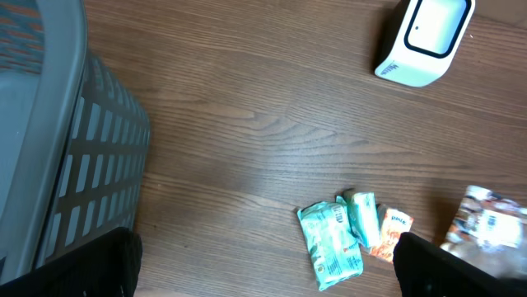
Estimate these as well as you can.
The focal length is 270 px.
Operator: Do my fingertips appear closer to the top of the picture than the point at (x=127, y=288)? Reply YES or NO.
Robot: YES
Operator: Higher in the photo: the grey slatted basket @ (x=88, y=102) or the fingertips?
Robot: the grey slatted basket @ (x=88, y=102)
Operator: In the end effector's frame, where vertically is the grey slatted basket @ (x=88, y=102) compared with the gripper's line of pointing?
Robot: up 24 millimetres
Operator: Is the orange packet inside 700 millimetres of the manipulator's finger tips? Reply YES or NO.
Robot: YES
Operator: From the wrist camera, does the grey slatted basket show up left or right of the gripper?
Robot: left
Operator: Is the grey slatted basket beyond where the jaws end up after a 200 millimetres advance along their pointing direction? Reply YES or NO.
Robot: NO
